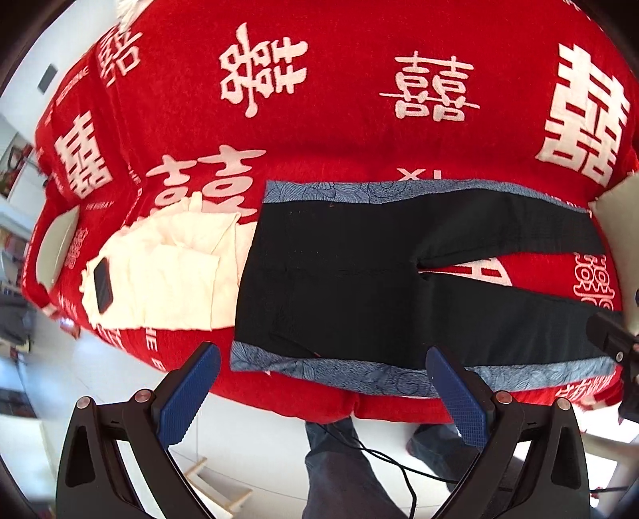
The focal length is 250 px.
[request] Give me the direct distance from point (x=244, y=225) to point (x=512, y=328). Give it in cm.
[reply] 52.0 centimeters
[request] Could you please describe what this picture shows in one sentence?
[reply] A gripper with blue-padded fingers is held in front of a red fabric cover with pale Chinese characters, on which black trousers, a grey patterned cloth and a cream-coloured cloth are laid out.
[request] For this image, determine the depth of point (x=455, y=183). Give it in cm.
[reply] 42.3 centimeters
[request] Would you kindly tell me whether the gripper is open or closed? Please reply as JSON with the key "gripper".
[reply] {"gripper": "open"}
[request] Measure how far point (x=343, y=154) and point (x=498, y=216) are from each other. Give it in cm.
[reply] 35.5 centimeters
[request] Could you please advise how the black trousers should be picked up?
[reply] Gently pinch the waistband and lift.
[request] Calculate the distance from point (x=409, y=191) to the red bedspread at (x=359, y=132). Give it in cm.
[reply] 16.1 centimeters
